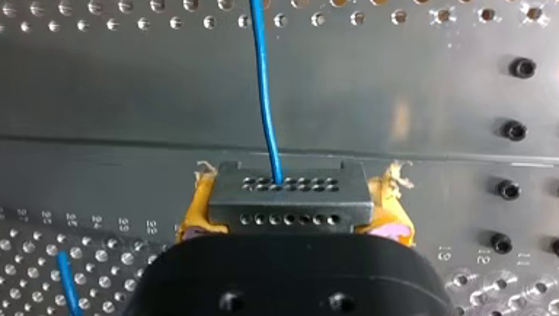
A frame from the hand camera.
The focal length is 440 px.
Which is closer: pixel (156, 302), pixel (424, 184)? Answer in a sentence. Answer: It's pixel (156, 302).
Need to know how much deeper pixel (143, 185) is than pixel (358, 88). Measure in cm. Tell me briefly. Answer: Just about 5.0 cm.
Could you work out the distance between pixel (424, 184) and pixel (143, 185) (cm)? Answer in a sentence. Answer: My estimate is 17.0 cm.
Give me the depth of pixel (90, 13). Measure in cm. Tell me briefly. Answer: 26.1 cm.
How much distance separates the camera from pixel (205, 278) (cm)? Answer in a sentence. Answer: Its depth is about 7.7 cm.
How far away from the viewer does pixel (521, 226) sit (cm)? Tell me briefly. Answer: Close to 22.2 cm.
